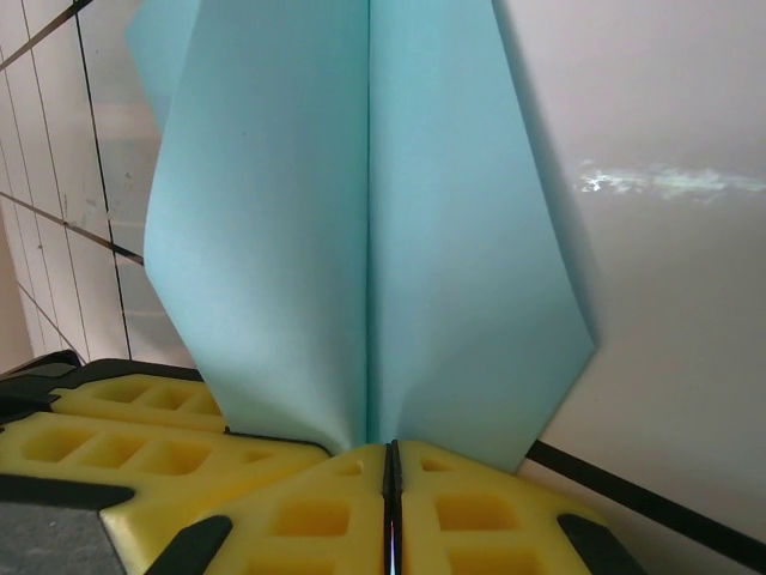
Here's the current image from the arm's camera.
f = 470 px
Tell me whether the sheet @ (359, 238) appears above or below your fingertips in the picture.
above
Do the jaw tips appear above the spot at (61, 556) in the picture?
yes
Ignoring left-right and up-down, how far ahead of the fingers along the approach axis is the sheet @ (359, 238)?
1.7 cm
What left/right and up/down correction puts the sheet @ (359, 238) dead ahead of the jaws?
left by 0.6 cm, up by 4.1 cm
